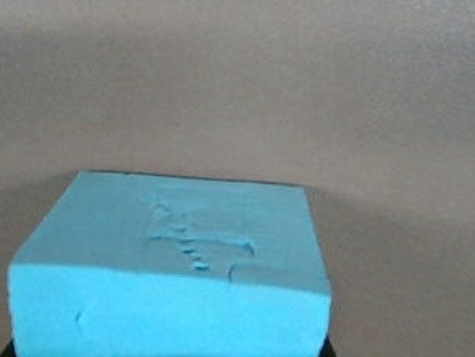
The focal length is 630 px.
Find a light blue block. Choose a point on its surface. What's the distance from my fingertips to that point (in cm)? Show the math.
Where the fingertips would meet: pixel (176, 320), depth ≈ 16.4 cm
Light blue block: pixel (172, 299), depth ≈ 11.5 cm
Forward = object depth - fingertip depth = 11.5 - 16.4 = -4.9 cm
Right of the fingertips ≈ 0.2 cm
Down from the fingertips ≈ -2.2 cm
Total distance = √(forward² + right² + down²) = √((-4.9)² + 0.2² + (-2.2)²) = 5.4 cm
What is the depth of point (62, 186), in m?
0.175
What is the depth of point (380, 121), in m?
0.171
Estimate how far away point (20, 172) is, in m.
0.174
